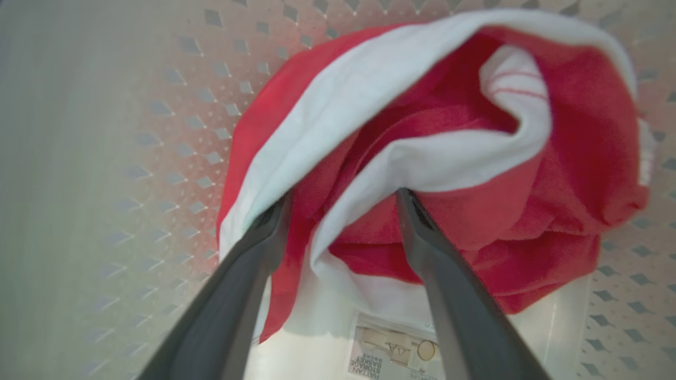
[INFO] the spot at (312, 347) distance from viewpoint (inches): 7.1
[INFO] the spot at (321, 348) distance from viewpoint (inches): 7.1
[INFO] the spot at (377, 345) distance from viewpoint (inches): 6.8
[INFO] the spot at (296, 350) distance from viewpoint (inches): 7.1
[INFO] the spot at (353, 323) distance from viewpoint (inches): 7.0
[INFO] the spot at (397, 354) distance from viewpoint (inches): 6.7
